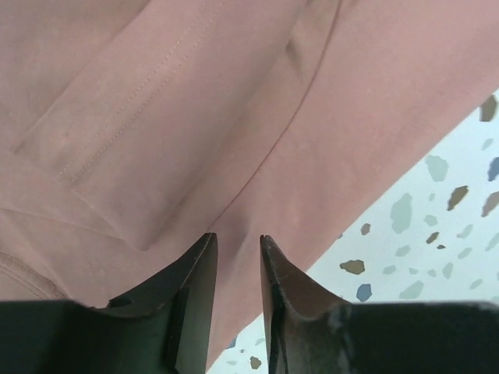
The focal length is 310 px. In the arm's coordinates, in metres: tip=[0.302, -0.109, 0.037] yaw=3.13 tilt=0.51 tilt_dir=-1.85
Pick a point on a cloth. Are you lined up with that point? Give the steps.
Cloth: pixel (276, 99)
Going straight down, the gripper lands at: (233, 219)
Error right in the image ≈ 0.022 m
Error up in the image ≈ 0.064 m
Image right, in the arm's axes = (cos(yaw), sin(yaw)) = (cos(3.13), sin(3.13)) = (-1.000, 0.012)
Image up, in the arm's axes = (-sin(yaw), cos(yaw)) = (-0.012, -1.000)
Move = error right * image right + error up * image up = 0.022 * (-1.000, 0.012) + 0.064 * (-0.012, -1.000) = (-0.023, -0.064) m
Goal = tip + move = (0.302, -0.109) + (-0.023, -0.064) = (0.279, -0.173) m
Distance to move = sqrt((-0.023)^2 + (-0.064)^2) = 0.068 m
Lined up (within 0.02 m)? 0.068 >= 0.02, so no
